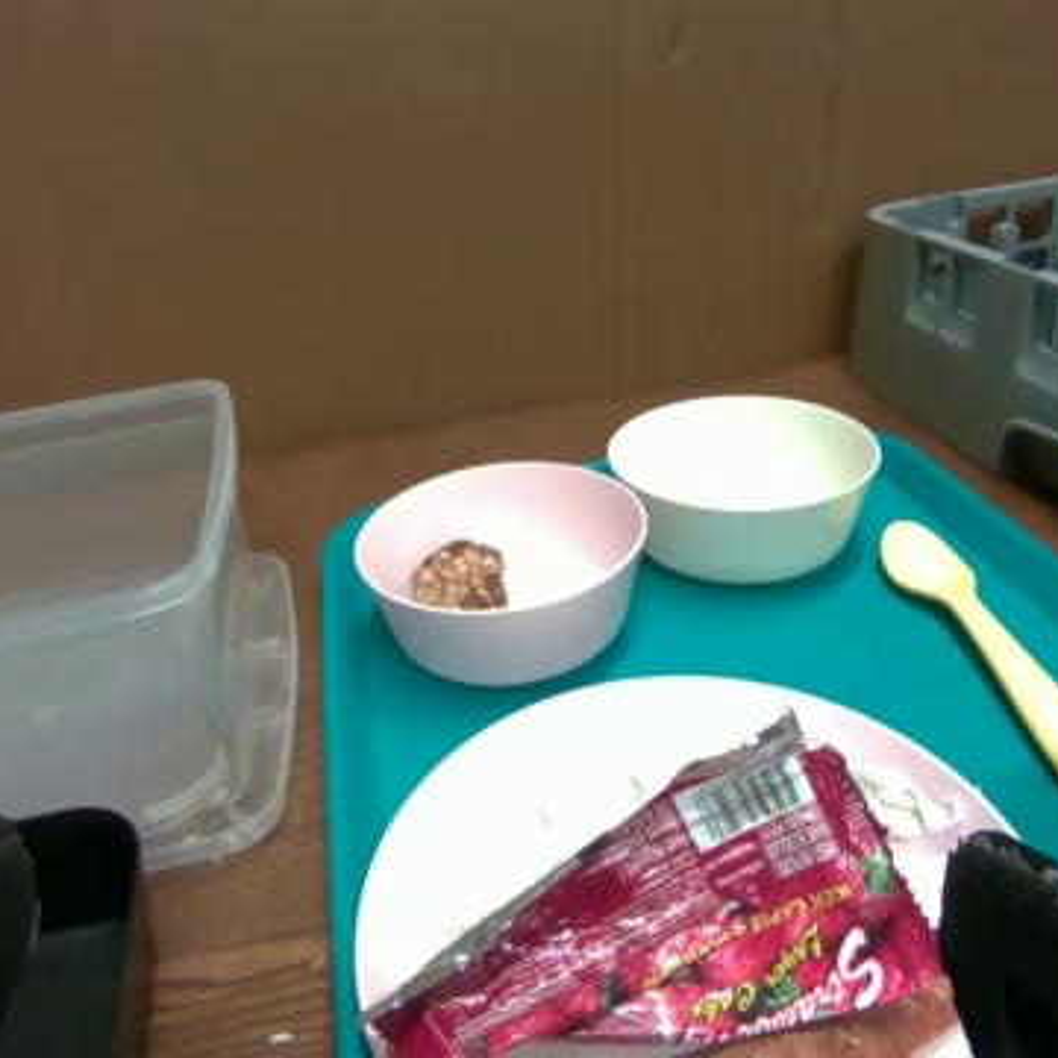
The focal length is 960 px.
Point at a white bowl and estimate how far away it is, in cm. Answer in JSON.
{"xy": [745, 468], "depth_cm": 47.5}
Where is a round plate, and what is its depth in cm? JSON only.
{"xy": [556, 774], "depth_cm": 30.8}
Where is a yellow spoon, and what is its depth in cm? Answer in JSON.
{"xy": [930, 571], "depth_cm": 38.8}
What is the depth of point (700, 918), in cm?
21.8
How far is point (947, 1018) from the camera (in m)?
0.204
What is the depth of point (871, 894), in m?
0.214
